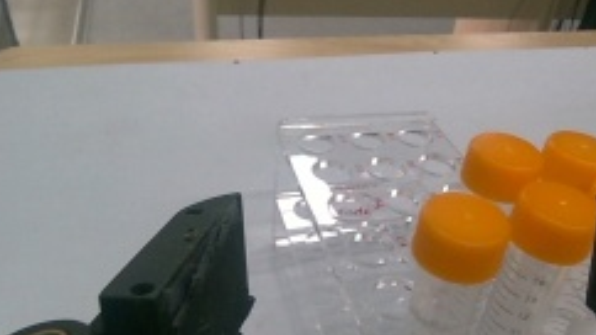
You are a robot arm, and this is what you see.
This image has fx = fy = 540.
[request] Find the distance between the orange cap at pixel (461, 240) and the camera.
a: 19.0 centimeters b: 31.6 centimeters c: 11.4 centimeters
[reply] c
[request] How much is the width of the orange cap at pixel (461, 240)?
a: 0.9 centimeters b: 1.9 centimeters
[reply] b
